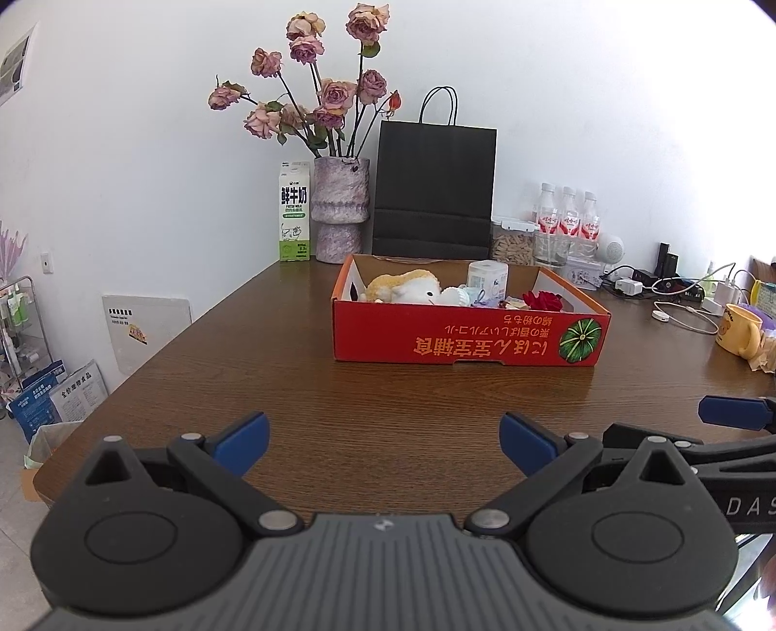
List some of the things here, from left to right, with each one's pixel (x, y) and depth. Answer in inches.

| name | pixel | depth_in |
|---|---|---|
| dried pink rose | [223, 96] | 23.0 |
| dried pink rose | [261, 123] | 23.0 |
| dried pink rose | [264, 64] | 21.7 |
| dried pink rose | [289, 113] | 26.9 |
| milk carton | [294, 178] | 29.5 |
| dried pink rose | [303, 24] | 19.7 |
| dried pink rose | [305, 49] | 19.4 |
| dried pink rose | [330, 120] | 24.0 |
| dried pink rose | [336, 97] | 22.6 |
| gray stone vase | [340, 197] | 28.9 |
| red cardboard box | [363, 331] | 14.7 |
| dried pink rose | [365, 23] | 17.3 |
| dried pink rose | [373, 87] | 23.2 |
| black paper bag | [434, 190] | 28.5 |
| clear plastic food jar | [512, 240] | 29.4 |
| red fabric flower | [544, 301] | 15.9 |
| clear plastic bottle | [569, 224] | 30.5 |
| clear plastic bottle | [589, 230] | 30.5 |
| white power adapter | [629, 287] | 28.1 |

